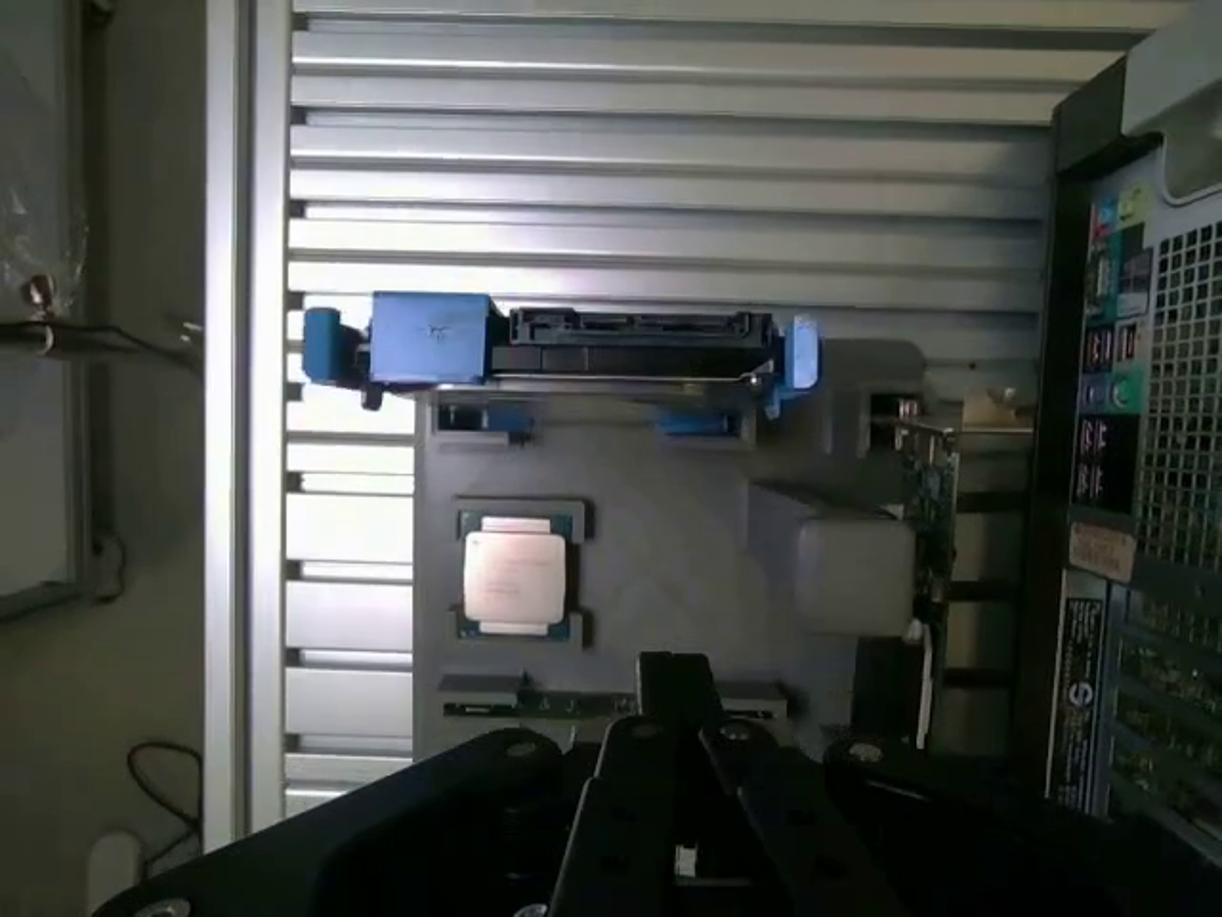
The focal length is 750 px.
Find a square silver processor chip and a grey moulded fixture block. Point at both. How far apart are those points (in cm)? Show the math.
Square silver processor chip: pixel (518, 575), depth ~ 31.2 cm
Grey moulded fixture block: pixel (669, 575), depth ~ 32.5 cm
Difference in the image plane ~ 6.4 cm
Depth difference = 32.5 - 31.2 = 1.3 cm
Total distance = sqrt(difference in the image plane**2 + depth difference**2) = sqrt(6.4**2 + 1.3**2) = 6.5 cm
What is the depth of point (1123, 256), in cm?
27.9
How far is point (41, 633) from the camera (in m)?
1.231
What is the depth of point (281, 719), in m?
0.343
